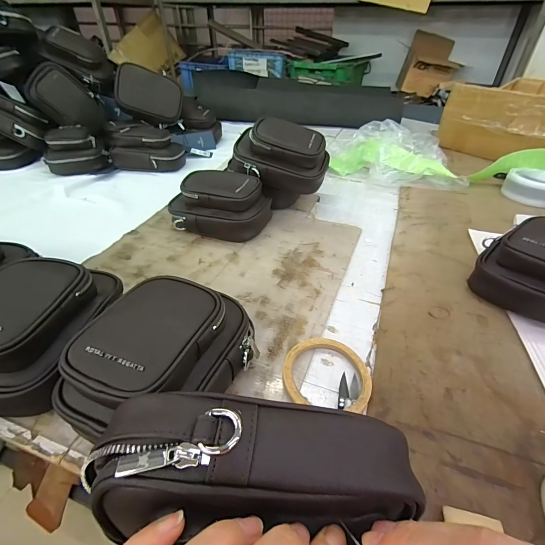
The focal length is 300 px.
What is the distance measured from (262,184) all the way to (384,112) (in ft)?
2.714

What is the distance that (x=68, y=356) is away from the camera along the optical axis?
239mm

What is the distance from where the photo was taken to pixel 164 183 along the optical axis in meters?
0.768

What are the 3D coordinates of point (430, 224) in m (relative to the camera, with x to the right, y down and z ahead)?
(0.306, -0.091, 0.579)

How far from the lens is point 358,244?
548 mm

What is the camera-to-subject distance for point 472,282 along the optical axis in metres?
0.416

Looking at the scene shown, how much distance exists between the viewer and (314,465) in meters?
0.153

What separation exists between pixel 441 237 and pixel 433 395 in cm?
33.7

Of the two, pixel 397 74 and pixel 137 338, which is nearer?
pixel 137 338

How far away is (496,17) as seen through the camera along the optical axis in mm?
1856

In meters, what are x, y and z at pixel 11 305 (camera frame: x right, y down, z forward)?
(-0.233, 0.031, 0.282)

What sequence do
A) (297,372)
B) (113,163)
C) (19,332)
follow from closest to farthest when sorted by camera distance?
(19,332) → (297,372) → (113,163)

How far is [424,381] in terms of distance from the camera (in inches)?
12.24

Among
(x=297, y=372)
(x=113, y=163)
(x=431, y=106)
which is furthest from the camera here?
(x=431, y=106)

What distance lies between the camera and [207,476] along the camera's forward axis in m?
0.139

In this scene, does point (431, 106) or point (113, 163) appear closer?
point (113, 163)

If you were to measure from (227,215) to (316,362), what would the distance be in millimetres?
294

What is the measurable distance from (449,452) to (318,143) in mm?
503

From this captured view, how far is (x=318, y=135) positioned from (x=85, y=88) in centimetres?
70.8

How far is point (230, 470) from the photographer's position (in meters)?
0.140

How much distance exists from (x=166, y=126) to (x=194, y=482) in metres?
1.007

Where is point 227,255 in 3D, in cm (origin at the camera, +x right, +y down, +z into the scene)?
(-7.3, -2.6, 50.8)

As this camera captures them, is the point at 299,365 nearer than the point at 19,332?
No
